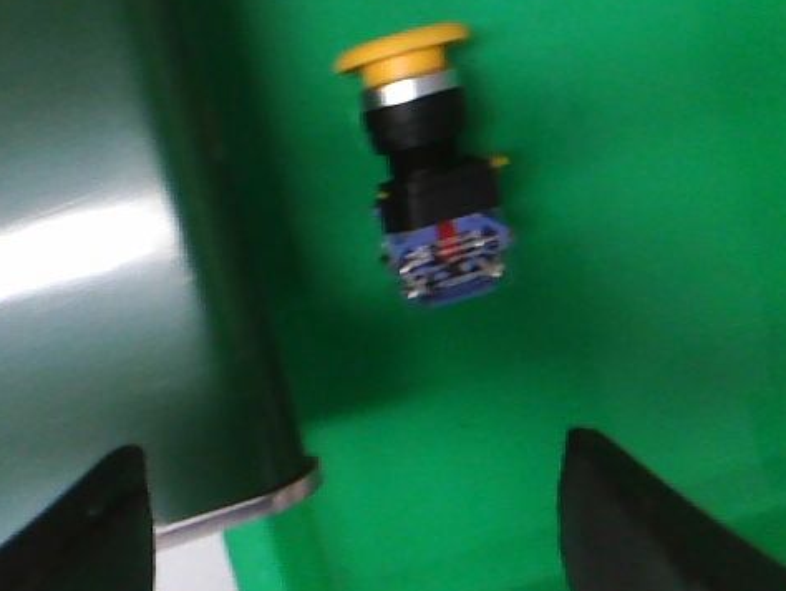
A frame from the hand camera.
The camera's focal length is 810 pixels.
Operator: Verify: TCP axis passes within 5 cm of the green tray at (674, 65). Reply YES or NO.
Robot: NO
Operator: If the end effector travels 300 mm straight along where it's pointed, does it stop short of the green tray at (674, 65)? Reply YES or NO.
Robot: NO
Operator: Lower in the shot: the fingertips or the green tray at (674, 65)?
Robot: the fingertips
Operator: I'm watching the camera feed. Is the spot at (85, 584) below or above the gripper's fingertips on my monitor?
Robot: below
